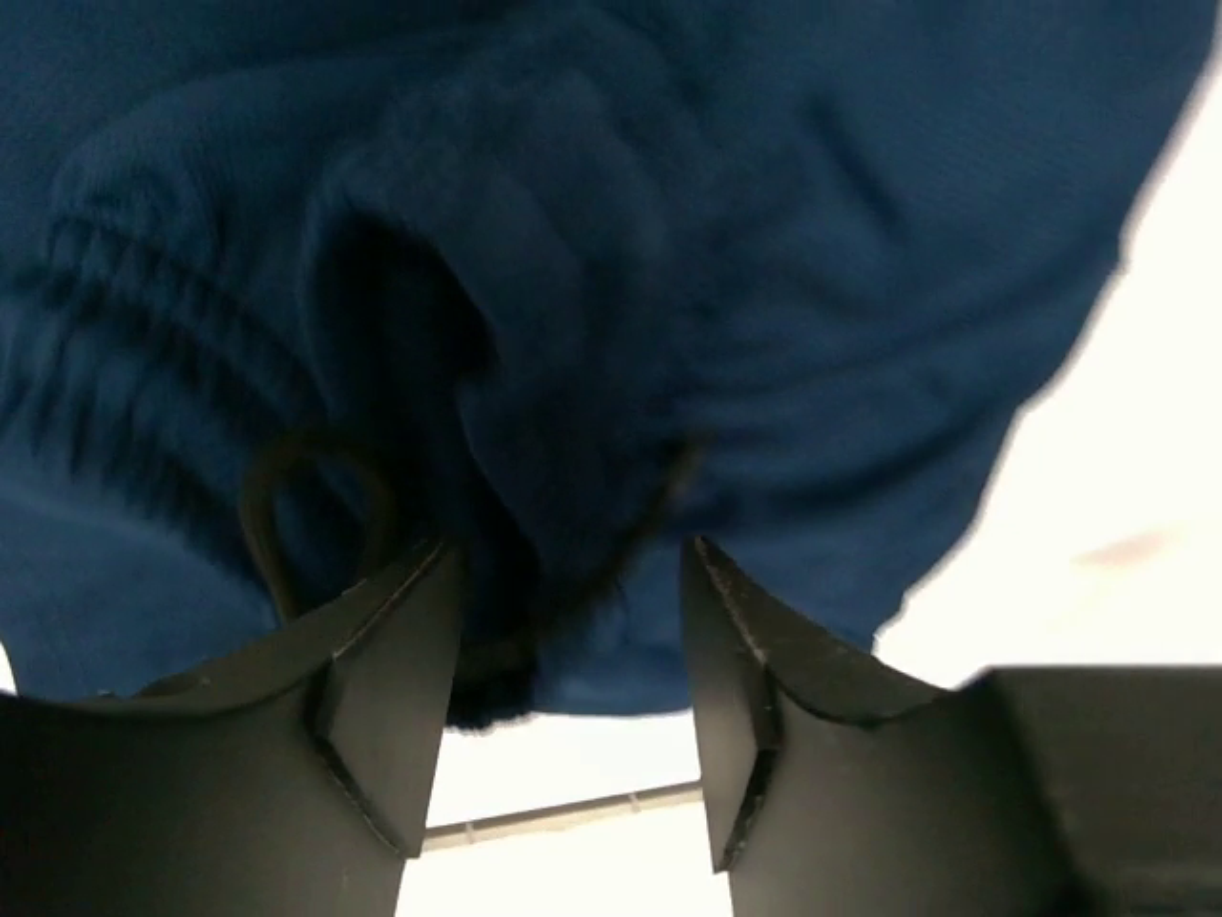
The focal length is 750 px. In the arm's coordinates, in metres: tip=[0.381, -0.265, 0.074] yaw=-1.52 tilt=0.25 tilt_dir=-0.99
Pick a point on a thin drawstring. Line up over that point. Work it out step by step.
Thin drawstring: at (254, 516)
Going straight down, the gripper lands at: (551, 477)
Gap right in the picture ≈ -0.064 m
Gap up in the picture ≈ -0.002 m
Picture right, in the arm's axes = (cos(yaw), sin(yaw)) = (cos(-1.52), sin(-1.52)) = (0.051, -0.999)
Picture up, in the arm's axes = (-sin(yaw), cos(yaw)) = (0.999, 0.051)
Move = gap right · picture right + gap up · picture up = -0.064 · (0.051, -0.999) + (-0.002) · (0.999, 0.051) = (-0.005, 0.064) m
Target = tip + move = (0.381, -0.265) + (-0.005, 0.064) = (0.376, -0.201) m
Distance to move = √((-0.005)² + 0.064²) = 0.064 m
Lined up before moving (within 0.02 m)? 0.064 ≥ 0.02, so no
